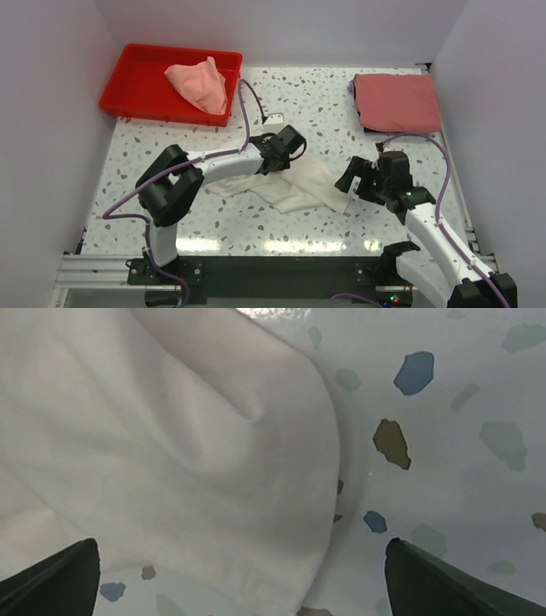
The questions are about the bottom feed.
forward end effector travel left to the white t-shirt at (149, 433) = 4.7 centimeters
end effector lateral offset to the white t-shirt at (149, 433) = left 3.3 centimeters
